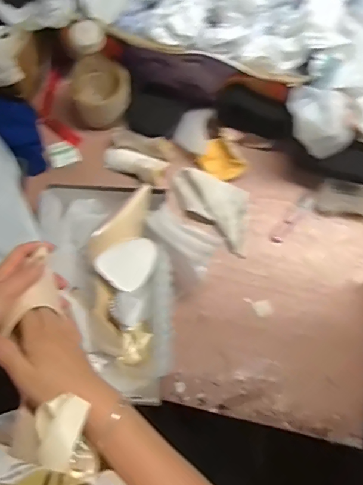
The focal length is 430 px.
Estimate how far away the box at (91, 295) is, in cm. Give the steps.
Edge pixels: (120, 188), (131, 402)
True span ~ 31.2 cm
Apparent span = sqrt((131 - 120)**2 + (402 - 188)**2) = 214 px
Distance = focal length * true span / apparent span = 430 * 31.2 / 214 = 62.7 cm
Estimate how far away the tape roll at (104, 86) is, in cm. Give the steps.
Edge pixels: (99, 53), (99, 129)
True span ~ 12.5 cm
Apparent span = 129 - 53 = 76 px
Distance = focal length * true span / apparent span = 430 * 12.5 / 76 = 70.7 cm
